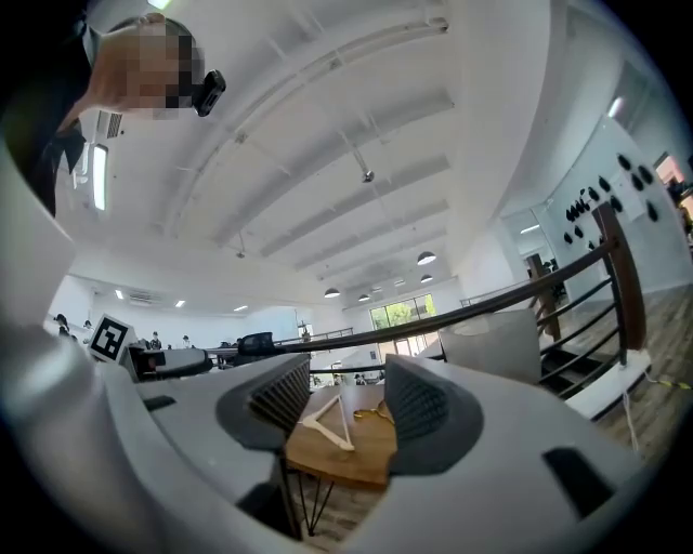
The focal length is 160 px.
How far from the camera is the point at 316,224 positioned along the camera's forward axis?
3978mm

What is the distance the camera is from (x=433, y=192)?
11.733 feet

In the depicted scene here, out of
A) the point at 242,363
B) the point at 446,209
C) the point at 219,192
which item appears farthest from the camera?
the point at 446,209

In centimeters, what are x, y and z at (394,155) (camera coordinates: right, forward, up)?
(88.1, 254.8, 217.1)

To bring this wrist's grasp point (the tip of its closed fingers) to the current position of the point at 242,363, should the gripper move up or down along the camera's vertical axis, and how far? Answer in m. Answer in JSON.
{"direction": "down", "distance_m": 0.662}

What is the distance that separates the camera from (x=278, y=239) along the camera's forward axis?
14.554 ft

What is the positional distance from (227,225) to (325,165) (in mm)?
2616

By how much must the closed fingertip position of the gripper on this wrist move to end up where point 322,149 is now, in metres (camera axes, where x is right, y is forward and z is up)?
(-0.389, 2.117, 2.026)

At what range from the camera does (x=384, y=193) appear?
3308mm

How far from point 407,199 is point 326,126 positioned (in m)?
2.656

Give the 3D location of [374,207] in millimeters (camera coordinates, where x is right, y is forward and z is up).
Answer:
(681, 3871, 1647)

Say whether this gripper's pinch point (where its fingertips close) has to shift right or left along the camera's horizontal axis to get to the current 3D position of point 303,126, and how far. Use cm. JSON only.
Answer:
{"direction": "left", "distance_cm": 59.9}

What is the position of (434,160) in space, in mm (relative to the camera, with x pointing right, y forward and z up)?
(1814, 2721, 2321)

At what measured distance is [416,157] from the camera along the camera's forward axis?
2623 millimetres

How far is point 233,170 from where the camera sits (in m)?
2.058

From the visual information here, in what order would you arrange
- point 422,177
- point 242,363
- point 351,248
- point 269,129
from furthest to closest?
point 351,248
point 422,177
point 269,129
point 242,363

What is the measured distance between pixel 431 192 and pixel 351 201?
6.761 ft

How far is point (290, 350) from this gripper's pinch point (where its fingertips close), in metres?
1.317

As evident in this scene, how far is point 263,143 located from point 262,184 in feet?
2.628

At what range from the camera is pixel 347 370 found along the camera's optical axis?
108.2 centimetres

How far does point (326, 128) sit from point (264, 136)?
35.37 inches

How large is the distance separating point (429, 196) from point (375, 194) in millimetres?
1544

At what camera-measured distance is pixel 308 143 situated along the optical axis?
2063mm

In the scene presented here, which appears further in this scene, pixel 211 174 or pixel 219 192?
pixel 219 192

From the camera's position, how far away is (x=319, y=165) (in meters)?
2.330

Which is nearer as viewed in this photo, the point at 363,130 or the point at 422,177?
the point at 363,130

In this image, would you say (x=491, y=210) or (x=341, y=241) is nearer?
(x=491, y=210)
